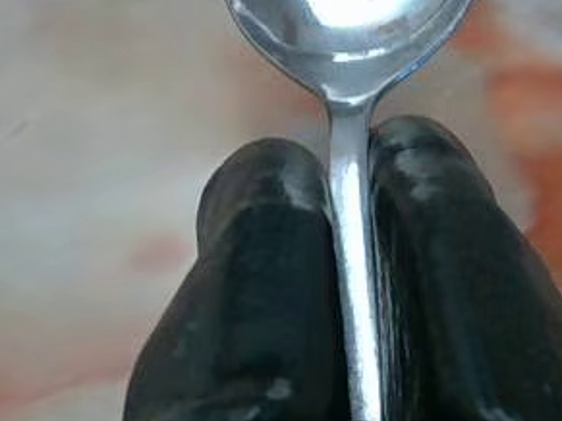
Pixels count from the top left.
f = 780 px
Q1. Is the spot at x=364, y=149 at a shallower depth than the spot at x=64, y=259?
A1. Yes

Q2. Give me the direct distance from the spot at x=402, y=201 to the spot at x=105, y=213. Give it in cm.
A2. Roughly 12 centimeters

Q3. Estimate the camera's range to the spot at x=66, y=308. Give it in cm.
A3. Roughly 17 centimeters

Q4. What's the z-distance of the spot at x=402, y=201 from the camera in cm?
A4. Roughly 8 centimeters

